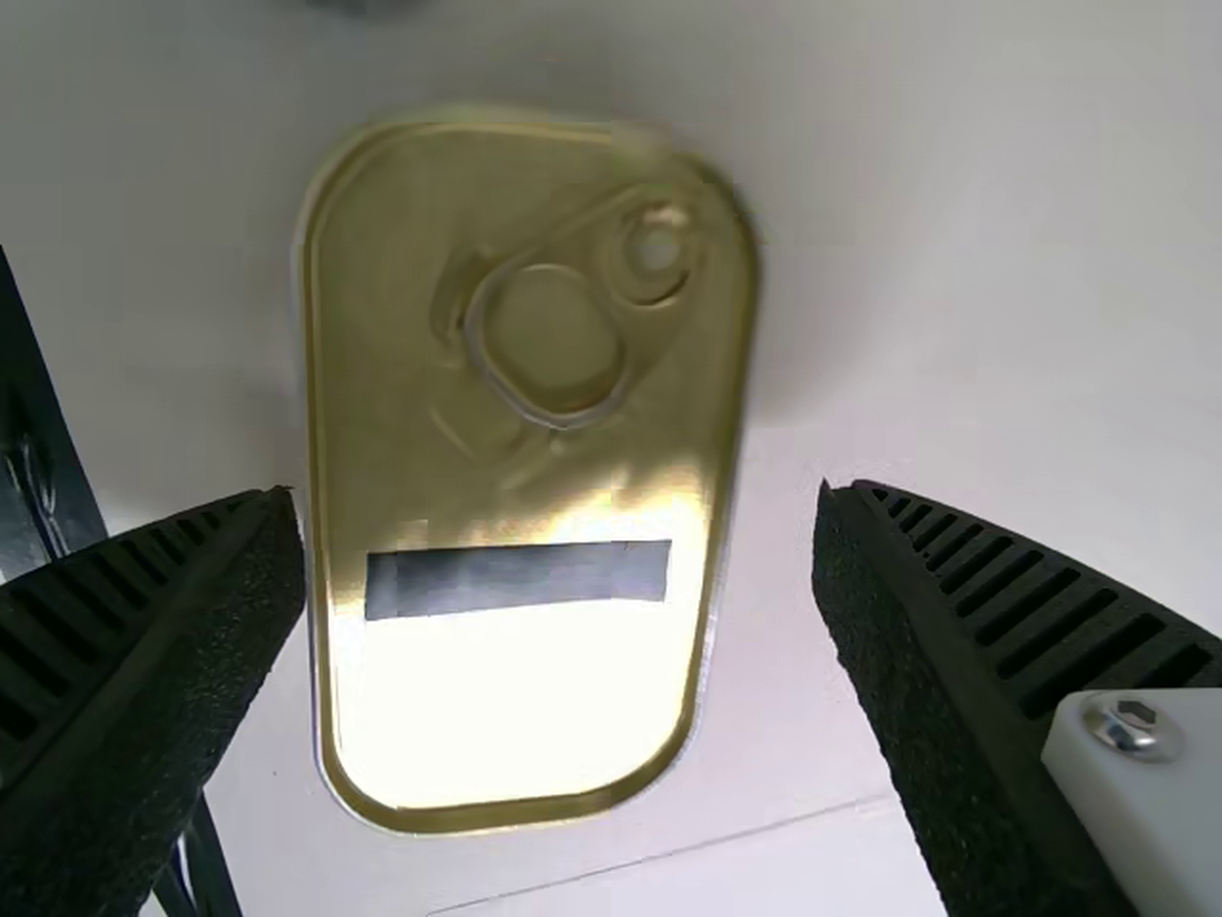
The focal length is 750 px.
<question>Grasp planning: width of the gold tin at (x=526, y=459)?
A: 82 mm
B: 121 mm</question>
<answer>A: 82 mm</answer>
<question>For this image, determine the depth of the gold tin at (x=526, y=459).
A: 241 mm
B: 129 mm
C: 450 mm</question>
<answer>B: 129 mm</answer>
